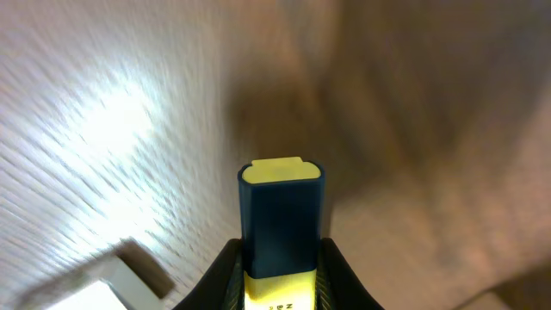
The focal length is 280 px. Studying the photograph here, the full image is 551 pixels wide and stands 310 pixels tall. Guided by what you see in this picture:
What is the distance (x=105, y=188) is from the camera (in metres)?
0.10

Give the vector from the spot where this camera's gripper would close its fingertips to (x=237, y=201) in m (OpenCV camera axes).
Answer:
(-0.014, -0.016, 0.011)

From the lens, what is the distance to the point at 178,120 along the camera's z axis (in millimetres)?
92

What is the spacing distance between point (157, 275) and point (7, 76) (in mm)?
85

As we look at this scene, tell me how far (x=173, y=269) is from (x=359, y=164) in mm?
86

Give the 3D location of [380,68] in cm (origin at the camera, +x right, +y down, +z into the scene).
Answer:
(3.5, -2.9, 9.4)

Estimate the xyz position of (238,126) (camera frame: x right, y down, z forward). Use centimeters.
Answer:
(-1.3, -1.0, 9.5)

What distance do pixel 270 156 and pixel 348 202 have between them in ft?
0.12

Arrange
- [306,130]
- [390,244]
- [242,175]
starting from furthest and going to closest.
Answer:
1. [390,244]
2. [306,130]
3. [242,175]

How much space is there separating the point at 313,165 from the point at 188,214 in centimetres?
5.5

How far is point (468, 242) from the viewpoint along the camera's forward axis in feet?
0.43

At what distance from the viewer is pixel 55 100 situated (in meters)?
0.09

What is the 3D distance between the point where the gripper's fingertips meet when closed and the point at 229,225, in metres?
0.02

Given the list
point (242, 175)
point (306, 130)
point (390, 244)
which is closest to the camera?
point (242, 175)

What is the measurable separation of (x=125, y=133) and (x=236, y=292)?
0.200 ft

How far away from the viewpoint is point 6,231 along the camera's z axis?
0.10 metres

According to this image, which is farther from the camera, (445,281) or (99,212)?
(445,281)

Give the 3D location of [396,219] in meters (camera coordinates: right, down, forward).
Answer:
(0.051, 0.027, 0.119)

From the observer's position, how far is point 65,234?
4.04 inches

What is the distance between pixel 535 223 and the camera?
131mm

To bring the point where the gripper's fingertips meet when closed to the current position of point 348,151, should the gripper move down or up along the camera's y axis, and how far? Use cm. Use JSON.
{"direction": "up", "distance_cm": 3.5}

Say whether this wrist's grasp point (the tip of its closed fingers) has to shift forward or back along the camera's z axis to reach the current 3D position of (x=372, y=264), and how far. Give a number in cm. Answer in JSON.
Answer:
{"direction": "forward", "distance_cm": 3.2}

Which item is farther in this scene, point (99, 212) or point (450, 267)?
point (450, 267)

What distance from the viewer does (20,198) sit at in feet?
0.31

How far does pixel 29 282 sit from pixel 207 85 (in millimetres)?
105

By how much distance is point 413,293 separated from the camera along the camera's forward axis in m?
0.14

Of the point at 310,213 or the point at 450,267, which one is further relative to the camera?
the point at 450,267
